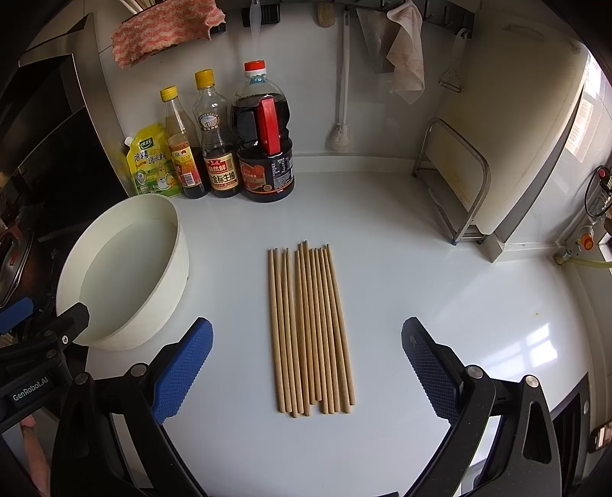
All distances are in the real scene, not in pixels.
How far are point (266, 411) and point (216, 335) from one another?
0.12 meters

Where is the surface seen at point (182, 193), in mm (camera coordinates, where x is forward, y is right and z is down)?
(465, -284, -153)

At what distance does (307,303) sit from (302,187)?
0.25 meters

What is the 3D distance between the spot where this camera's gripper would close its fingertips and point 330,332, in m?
0.17

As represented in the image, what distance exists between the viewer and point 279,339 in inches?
10.99

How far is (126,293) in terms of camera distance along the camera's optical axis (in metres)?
0.29

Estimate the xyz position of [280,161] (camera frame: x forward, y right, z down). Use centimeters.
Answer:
(36.7, -4.5, -16.7)

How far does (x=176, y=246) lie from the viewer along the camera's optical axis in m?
0.27

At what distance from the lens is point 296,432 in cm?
21.3

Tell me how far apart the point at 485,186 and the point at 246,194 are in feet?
1.42

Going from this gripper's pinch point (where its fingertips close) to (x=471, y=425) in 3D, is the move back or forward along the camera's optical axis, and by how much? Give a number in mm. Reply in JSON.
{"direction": "back", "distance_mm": 89}

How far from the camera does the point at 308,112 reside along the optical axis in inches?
15.28

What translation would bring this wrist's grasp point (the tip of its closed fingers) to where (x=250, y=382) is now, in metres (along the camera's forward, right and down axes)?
(0.118, -0.068, 0.109)

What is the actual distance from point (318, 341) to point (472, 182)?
1.121 feet

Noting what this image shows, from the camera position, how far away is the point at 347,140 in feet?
1.38

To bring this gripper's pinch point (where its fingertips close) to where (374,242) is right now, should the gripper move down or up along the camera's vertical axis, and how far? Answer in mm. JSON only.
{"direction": "up", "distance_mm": 65}

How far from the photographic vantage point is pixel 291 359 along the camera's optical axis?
26.3cm

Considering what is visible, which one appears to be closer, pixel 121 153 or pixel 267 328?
pixel 267 328

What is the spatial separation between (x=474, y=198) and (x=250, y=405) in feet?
1.43

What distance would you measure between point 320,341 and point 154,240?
323 mm

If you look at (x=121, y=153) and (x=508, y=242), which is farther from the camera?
(x=121, y=153)

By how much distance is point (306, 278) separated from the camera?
330 mm

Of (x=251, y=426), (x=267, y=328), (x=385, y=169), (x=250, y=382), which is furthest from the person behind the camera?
(x=385, y=169)

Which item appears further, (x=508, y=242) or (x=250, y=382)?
(x=508, y=242)

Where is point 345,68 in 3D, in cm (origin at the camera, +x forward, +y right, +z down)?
(30.3, 6.8, -33.5)

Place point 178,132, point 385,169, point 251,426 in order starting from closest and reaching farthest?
point 251,426 < point 178,132 < point 385,169

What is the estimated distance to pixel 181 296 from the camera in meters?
0.31
